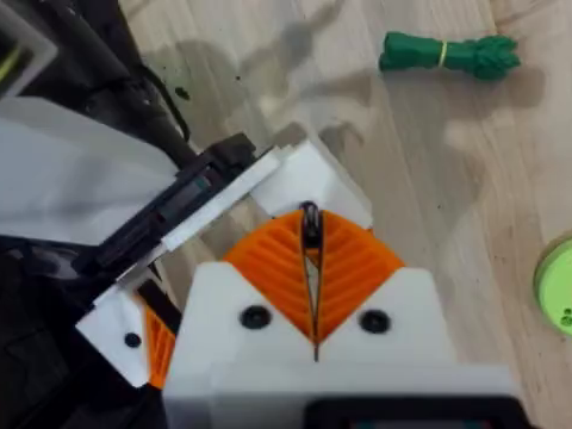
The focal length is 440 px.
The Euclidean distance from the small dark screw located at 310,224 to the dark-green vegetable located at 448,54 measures 21.0 centimetres.
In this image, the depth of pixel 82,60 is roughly 21.9 centimetres.
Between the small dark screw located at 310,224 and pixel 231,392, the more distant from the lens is the small dark screw located at 310,224.
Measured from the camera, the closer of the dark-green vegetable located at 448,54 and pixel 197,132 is the dark-green vegetable located at 448,54.
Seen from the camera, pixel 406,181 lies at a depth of 37.4 centimetres.
